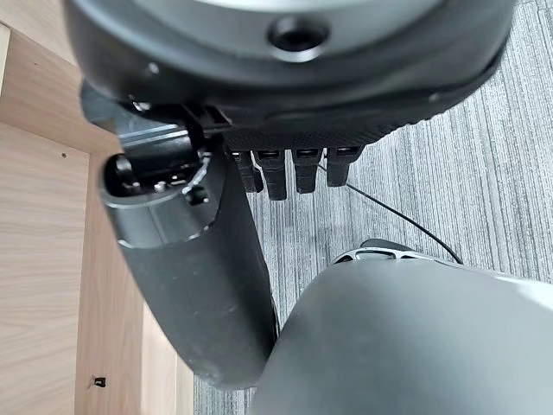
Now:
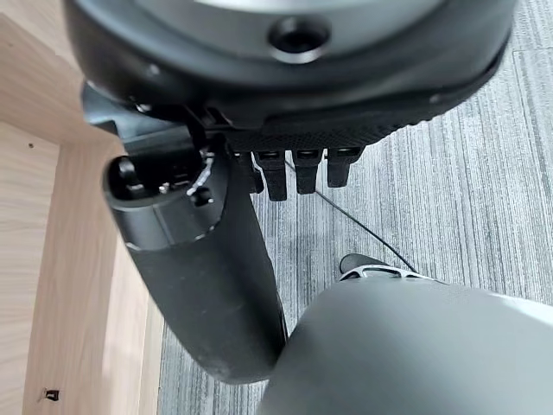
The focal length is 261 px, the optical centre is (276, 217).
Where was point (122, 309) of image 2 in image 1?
hidden
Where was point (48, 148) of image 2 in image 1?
[80, 156]
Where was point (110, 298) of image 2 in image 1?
hidden
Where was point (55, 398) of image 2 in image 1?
[103, 384]
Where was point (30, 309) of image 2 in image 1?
[76, 305]
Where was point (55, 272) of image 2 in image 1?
[95, 270]
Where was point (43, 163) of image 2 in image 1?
[76, 171]
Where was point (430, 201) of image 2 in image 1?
[453, 180]
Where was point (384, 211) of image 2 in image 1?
[404, 193]
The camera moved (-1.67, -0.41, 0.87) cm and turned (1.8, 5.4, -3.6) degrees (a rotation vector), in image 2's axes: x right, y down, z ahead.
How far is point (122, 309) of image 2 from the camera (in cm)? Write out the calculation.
In image 1: hidden, so can't triangulate
Estimated depth ≈ 57.8 cm
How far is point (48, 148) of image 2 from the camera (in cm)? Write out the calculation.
In image 1: (80, 156)
Lens distortion: small
Without the rotation = (80, 156) rotated by (-1.8, -5.4, 3.6) degrees = (45, 146)
Parallax in x = 45 - 48 = -3 px, too small to triangulate
Estimated depth ≈ 65.3 cm
